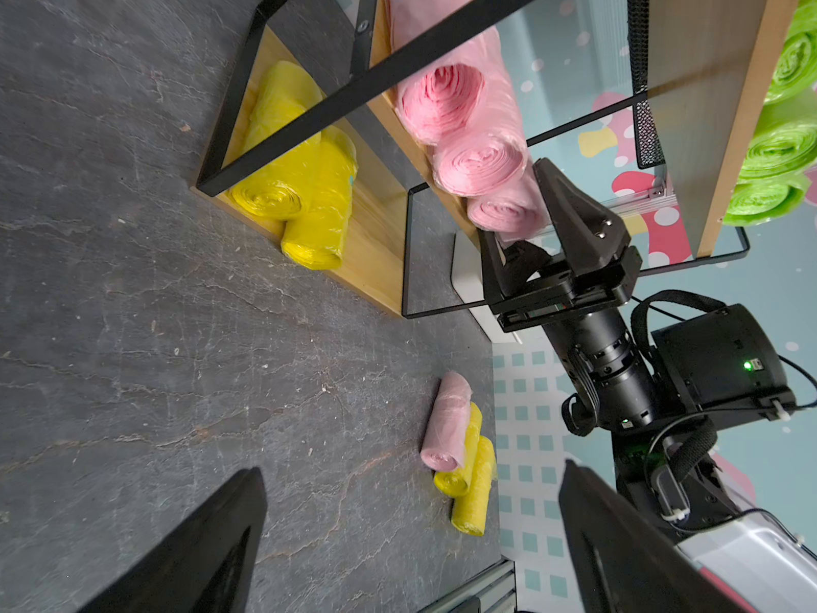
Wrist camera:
What's the horizontal offset of the pink roll at pixel [442, 454] from the tool tip in this view? -> right: 4.6cm
Are my fingertips within 20cm of the lime green plastic roll at pixel [807, 70]? Yes or no? -> no
Would moving the gripper 10cm in its pointing direction leave it still before the pink roll at pixel [442, 454]? Yes or no? -> yes
